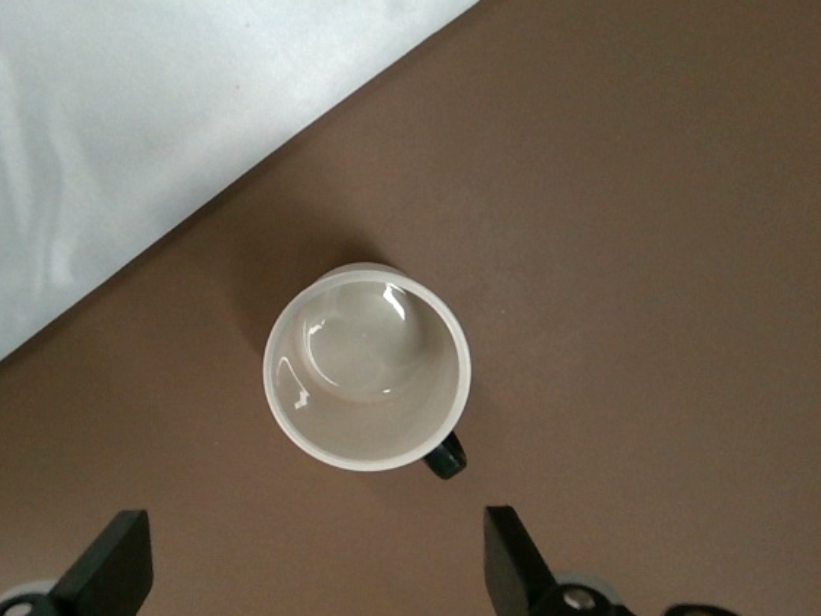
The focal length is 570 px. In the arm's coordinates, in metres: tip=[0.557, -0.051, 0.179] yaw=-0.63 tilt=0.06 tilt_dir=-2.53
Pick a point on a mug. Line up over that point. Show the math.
Mug: at (366, 366)
Spot straight below the gripper: (340, 360)
Gap right in the picture ≈ 0.016 m
Gap up in the picture ≈ -0.005 m
Picture right, in the arm's axes = (cos(yaw), sin(yaw)) = (cos(-0.63), sin(-0.63)) = (0.808, -0.589)
Picture up, in the arm's axes = (-sin(yaw), cos(yaw)) = (0.589, 0.808)
Move = gap right · picture right + gap up · picture up = 0.016 · (0.808, -0.589) + (-0.005) · (0.589, 0.808) = (0.010, -0.013) m
New position = tip + move = (0.557, -0.051) + (0.010, -0.013) = (0.567, -0.064) m
Length of the move = √(0.010² + (-0.013)²) = 0.016 m
Lined up before moving (within 0.02 m)? 0.016 < 0.02, so yes
